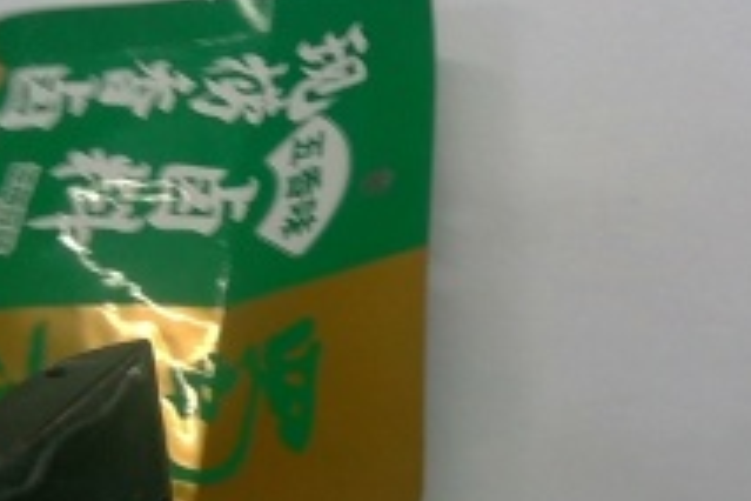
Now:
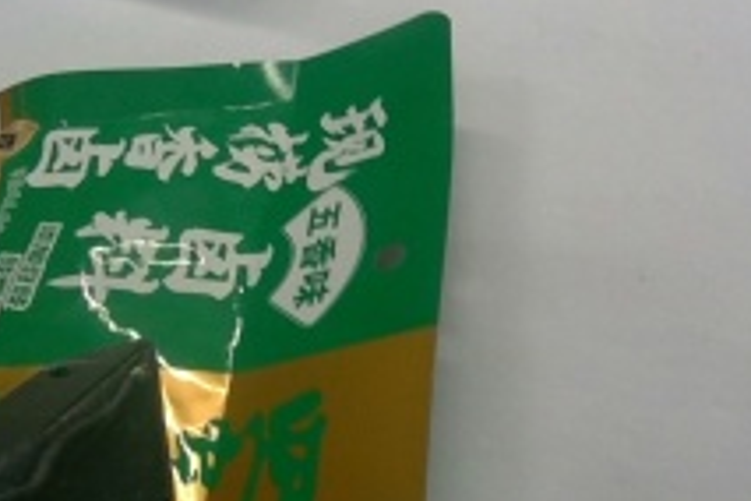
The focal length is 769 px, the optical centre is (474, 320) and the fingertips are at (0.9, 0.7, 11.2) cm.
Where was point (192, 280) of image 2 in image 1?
[177, 217]
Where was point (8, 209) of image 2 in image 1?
out of view
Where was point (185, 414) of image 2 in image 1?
[178, 351]
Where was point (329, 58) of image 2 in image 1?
out of view
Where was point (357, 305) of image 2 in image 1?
[346, 231]
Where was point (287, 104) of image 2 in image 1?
[264, 35]
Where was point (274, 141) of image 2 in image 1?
[252, 73]
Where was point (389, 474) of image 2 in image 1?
[386, 396]
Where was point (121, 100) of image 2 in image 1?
[90, 37]
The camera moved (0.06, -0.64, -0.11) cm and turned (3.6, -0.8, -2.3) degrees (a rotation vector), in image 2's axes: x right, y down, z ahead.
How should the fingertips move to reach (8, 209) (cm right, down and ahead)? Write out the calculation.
Same point in image 1: out of view, so can't triangulate
Depth by eye ≈ 20.3 cm
Right of the camera = (x - centre x) × depth / focal length = (8 - 474) × 20.3 / 769 = -12.3 cm
Down from the camera = (y - centre y) × depth / focal length = (209 - 320) × 20.3 / 769 = -2.9 cm
Offset = (right, down, depth) - fingertips = (-12.3, -2.9, 20.3) - (0.9, 0.7, 11.2) = (-13.2, -3.6, 9.1) cm
Between the fingers? no
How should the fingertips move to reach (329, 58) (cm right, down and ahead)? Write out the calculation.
Same point in image 1: out of view, so can't triangulate
Depth by eye ≈ 22.3 cm
Right of the camera = (x - centre x) × depth / focal length = (329 - 474) × 22.3 / 769 = -4.2 cm
Down from the camera = (y - centre y) × depth / focal length = (58 - 320) × 22.3 / 769 = -7.6 cm
Offset = (right, down, depth) - fingertips = (-4.2, -7.6, 22.3) - (0.9, 0.7, 11.2) = (-5.1, -8.3, 11.1) cm
Between the fingers? no
